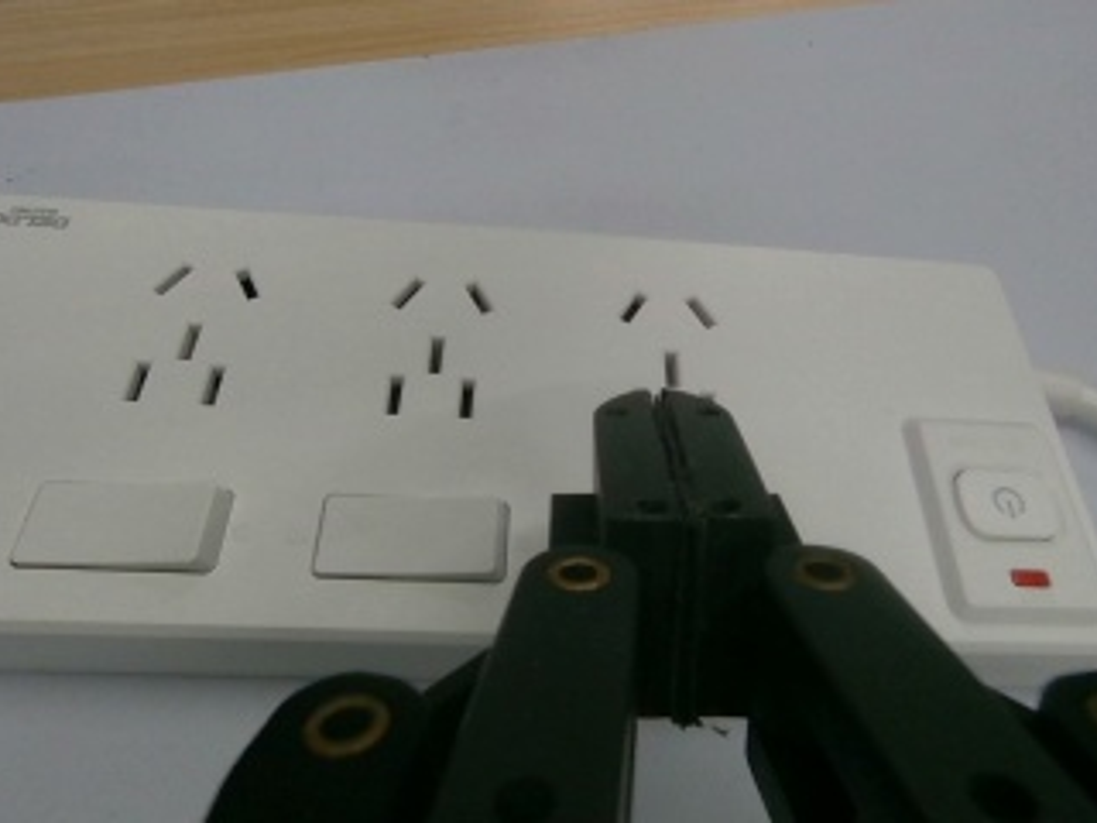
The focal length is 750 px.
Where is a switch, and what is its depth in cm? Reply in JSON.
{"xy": [118, 526], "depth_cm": 11.3}
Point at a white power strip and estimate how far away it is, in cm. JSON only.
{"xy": [224, 437], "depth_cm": 12.5}
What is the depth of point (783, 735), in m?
0.07
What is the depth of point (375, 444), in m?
0.13
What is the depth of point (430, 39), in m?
0.27
